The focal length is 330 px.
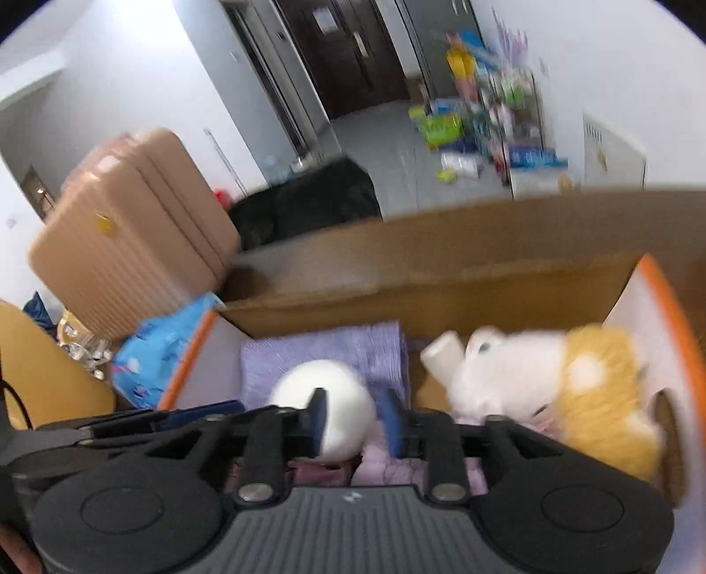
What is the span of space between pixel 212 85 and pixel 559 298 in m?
2.658

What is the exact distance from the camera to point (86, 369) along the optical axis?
0.328m

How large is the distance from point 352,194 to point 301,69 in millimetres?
3862

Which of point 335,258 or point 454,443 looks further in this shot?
point 335,258

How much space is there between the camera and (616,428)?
11.3cm

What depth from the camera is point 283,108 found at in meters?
2.898

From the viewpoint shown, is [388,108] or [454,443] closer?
[454,443]

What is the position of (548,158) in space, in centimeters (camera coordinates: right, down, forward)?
(92.5, -76.6, 123.2)

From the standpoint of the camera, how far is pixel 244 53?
2.211m

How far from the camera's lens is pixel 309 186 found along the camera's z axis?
36.54 inches

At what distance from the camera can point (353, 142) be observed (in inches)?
120.06

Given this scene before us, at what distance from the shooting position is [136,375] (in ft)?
0.932

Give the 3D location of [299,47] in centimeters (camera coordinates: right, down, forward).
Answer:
(-71.2, -352.5, 314.1)

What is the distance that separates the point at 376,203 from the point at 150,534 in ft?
3.118

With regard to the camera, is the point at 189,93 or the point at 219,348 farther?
the point at 189,93

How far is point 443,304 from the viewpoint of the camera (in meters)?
0.204

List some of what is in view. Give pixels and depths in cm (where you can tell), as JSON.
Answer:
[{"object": "folded purple cloth", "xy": [335, 354]}, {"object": "blue tissue pack", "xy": [163, 349], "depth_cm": 27.6}, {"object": "white soft ball", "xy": [335, 410]}, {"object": "pink suitcase", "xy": [132, 230], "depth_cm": 27.0}, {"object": "orange-rimmed cardboard box", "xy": [666, 291]}]

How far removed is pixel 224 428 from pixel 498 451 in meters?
0.073
